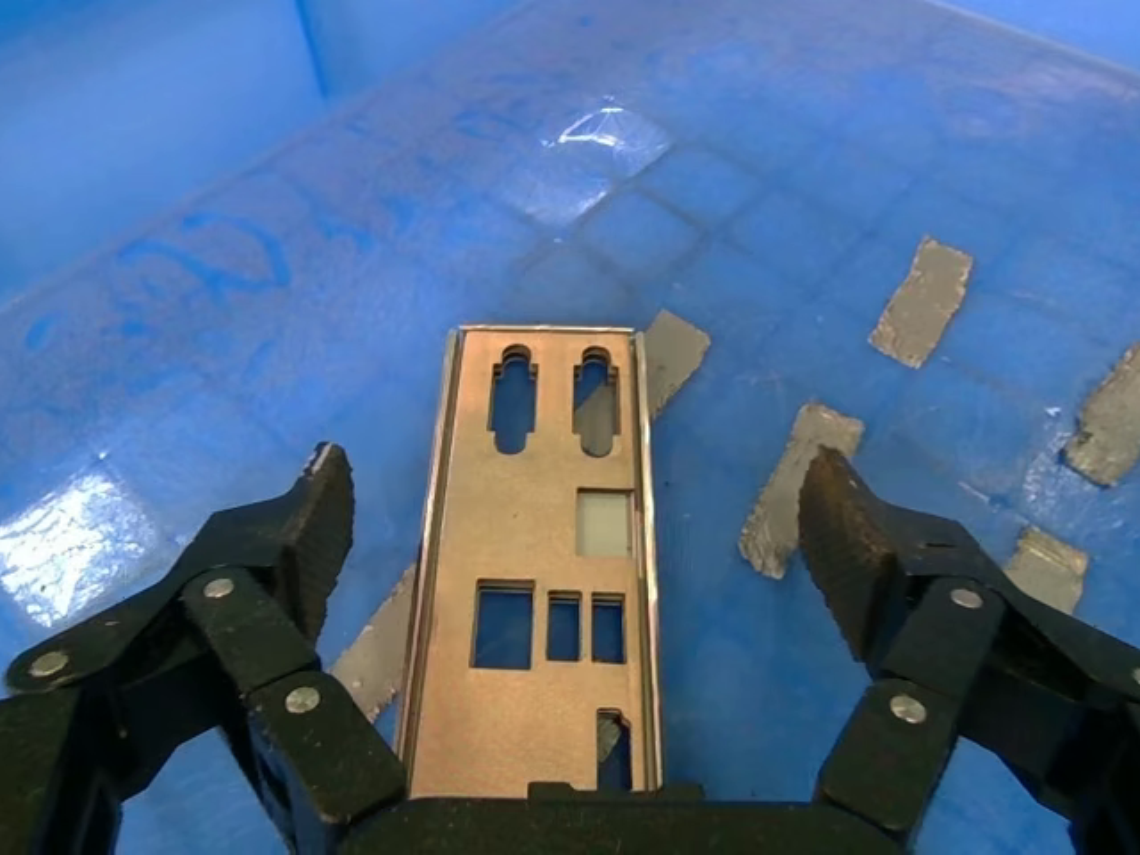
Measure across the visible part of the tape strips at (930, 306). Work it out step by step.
Real size ≈ 1.6 cm
Edges: (897, 288), (951, 318)
Size in the image = √((951 - 897)² + (318 - 288)²) = 62 px
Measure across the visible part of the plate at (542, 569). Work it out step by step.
Real size ≈ 4.8 cm
Edges: (419, 561), (654, 561)
Size in the image = 654 - 419 = 235 px
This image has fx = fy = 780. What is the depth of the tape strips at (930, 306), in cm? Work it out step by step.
Distance from the camera = focal length · real size / size in the image = 780 · 1.6 / 62 = 20.1 cm
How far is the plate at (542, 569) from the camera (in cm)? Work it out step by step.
Distance from the camera = focal length · real size / size in the image = 780 · 4.8 / 235 = 15.9 cm
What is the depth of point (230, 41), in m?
0.22
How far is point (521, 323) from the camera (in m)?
0.20
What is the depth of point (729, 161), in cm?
23.8
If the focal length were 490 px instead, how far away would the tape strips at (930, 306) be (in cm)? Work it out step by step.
Distance from the camera = focal length · real size / size in the image = 490 · 1.6 / 62 = 12.6 cm
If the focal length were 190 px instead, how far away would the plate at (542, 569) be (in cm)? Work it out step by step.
Distance from the camera = focal length · real size / size in the image = 190 · 4.8 / 235 = 3.9 cm
